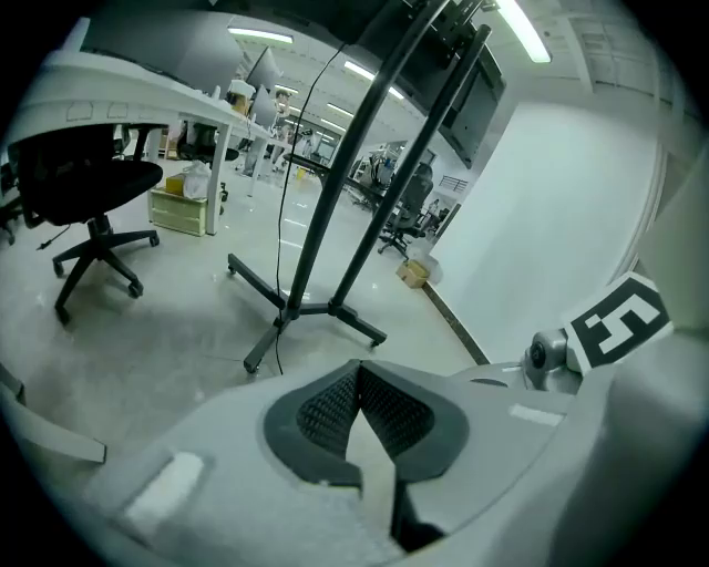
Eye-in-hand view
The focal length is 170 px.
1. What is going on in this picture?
A fisheye view from a gripper looks out over a bright office with desks, swivel chairs, a black wheeled stand and a large white panel or wall on the right.
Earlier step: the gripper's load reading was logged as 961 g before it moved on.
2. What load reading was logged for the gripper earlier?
The logged load reading was 961 g.
3. How far is point x=412, y=364 located from the stand at x=331, y=209?
About 81.4 cm.
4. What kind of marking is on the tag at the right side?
It has a blocky black-and-white pattern, like a square-cell marker code.
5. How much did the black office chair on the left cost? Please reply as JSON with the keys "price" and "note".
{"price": null, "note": "The photo doesn't show what the chair cost."}
